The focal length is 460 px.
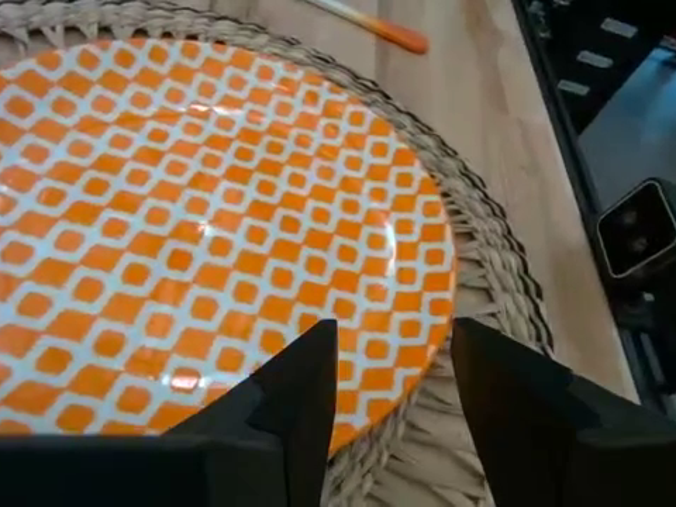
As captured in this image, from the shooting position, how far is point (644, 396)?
21.8cm

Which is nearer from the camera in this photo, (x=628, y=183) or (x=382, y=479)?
(x=382, y=479)

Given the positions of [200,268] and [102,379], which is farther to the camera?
[200,268]

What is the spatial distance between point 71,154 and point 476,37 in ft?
1.127

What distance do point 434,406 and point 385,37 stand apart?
0.286m

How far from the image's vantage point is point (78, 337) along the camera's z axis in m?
0.158

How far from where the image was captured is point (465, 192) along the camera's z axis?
264mm

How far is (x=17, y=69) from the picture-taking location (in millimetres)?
201

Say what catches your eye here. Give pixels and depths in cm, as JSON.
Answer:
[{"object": "orange handle", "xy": [386, 28], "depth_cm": 35.7}]

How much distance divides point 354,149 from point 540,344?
136mm

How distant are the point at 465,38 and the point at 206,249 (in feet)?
1.044

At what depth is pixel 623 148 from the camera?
180.7 cm

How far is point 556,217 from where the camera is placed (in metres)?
0.282

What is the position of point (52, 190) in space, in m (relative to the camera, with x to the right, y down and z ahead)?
(-0.115, -0.025, 0.188)

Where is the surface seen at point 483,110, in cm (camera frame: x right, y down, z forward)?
(10.7, -10.5, 33.1)

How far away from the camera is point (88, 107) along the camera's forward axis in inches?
8.43

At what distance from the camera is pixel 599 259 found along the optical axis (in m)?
0.261

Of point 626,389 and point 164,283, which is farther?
point 626,389
